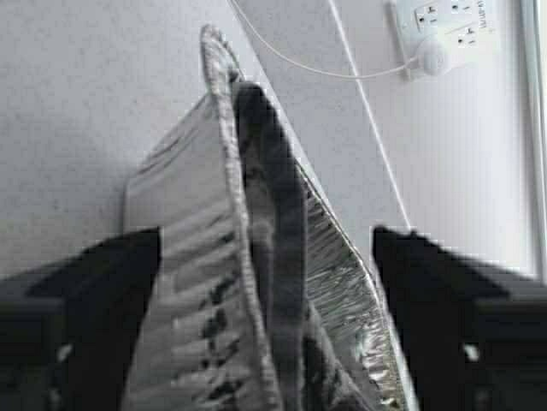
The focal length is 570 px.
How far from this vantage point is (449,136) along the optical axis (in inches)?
26.79

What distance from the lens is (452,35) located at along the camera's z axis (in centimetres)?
57.8

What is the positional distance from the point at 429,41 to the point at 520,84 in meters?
0.126

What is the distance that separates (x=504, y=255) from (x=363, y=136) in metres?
0.360

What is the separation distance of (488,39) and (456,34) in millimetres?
33

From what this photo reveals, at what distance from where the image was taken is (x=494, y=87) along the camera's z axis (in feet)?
2.065

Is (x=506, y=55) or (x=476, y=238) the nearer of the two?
(x=506, y=55)

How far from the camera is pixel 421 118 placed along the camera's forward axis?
0.655 metres

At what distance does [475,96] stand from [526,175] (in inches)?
6.48

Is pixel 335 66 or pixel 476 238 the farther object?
pixel 476 238

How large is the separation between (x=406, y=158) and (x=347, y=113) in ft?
0.355

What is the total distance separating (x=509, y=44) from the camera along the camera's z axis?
587mm

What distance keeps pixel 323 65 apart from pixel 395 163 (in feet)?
0.563

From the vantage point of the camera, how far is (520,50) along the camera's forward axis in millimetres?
594

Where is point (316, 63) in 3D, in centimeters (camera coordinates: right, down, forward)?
(4.3, -16.0, 57.8)

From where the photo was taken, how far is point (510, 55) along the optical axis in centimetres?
59.7

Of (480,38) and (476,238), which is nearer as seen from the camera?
(480,38)

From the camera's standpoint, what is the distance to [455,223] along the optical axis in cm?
80.1

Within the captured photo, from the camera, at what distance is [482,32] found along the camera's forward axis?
0.575 metres

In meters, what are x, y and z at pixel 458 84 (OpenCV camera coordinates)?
(0.201, -0.149, 0.622)

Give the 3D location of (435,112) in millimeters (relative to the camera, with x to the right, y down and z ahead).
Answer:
(185, -124, 652)
